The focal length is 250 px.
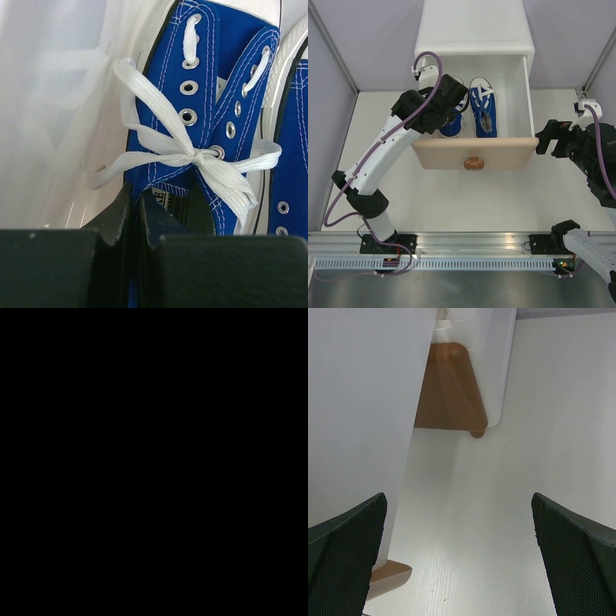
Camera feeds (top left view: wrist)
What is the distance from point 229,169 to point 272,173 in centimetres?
7.4

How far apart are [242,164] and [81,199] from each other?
11.2 cm

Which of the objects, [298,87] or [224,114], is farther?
[298,87]

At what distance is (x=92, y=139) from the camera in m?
0.18

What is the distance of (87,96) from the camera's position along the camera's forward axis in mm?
171

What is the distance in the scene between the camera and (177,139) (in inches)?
4.79

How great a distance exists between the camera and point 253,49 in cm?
15.9

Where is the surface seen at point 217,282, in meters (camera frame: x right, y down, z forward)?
(0.008, 0.016, 0.031)

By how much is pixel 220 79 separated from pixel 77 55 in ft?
0.31

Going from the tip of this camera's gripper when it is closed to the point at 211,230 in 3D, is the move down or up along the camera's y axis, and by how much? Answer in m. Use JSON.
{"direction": "down", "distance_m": 0.020}

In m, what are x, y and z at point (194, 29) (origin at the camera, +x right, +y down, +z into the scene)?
(0.024, -0.074, 0.152)

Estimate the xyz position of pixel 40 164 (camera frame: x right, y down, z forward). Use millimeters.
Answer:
(-74, 7, 159)

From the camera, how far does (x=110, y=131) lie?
181 mm

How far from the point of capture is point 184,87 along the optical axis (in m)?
0.14

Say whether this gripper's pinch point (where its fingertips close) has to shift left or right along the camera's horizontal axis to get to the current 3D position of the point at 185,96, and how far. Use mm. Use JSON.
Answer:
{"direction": "right", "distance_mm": 29}

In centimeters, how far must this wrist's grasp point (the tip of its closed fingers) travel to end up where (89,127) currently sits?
5.8

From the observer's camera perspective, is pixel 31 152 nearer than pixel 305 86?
Yes

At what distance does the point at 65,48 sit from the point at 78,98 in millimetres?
32

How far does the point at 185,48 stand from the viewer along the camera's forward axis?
0.15 meters

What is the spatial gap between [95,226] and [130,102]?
76 millimetres

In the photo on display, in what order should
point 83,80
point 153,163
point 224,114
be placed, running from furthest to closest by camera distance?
point 83,80 > point 224,114 > point 153,163

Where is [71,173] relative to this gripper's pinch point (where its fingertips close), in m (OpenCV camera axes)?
(-0.048, -0.005, 0.027)

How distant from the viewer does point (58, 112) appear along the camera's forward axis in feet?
0.52

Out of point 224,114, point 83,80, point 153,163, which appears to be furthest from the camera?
point 83,80

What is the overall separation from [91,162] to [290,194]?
5.47 inches

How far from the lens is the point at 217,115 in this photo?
14.3cm

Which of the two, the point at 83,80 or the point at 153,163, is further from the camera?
the point at 83,80
